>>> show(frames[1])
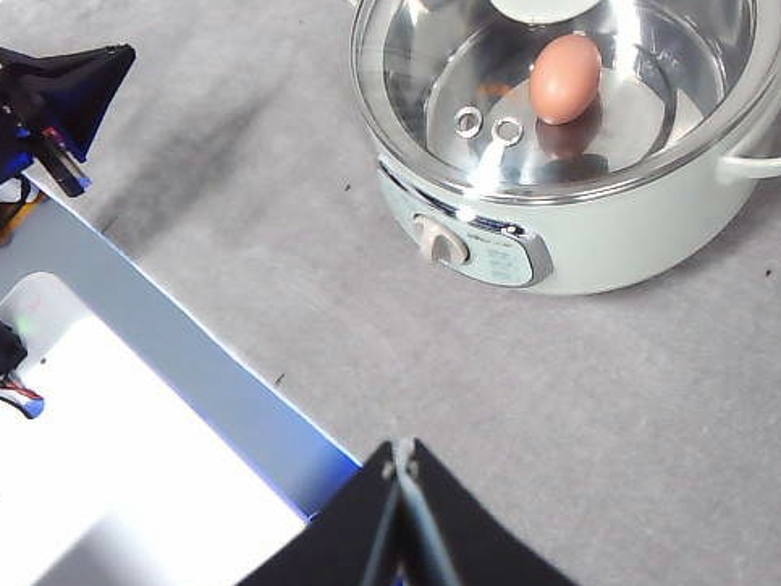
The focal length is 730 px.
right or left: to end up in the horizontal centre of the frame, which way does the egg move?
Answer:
Left
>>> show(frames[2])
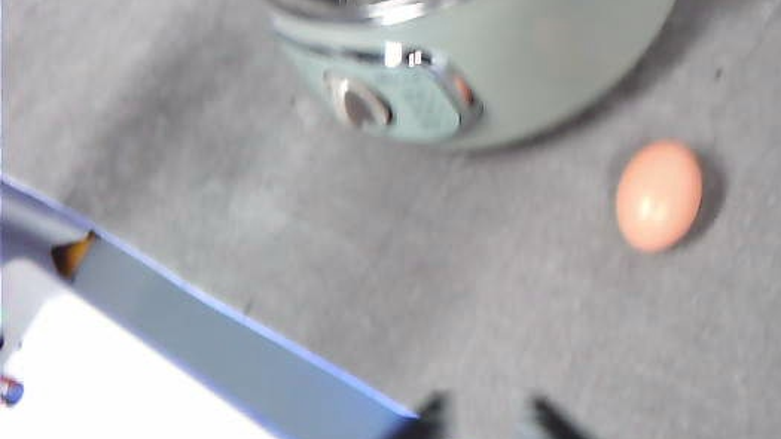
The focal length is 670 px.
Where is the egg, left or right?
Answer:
Right
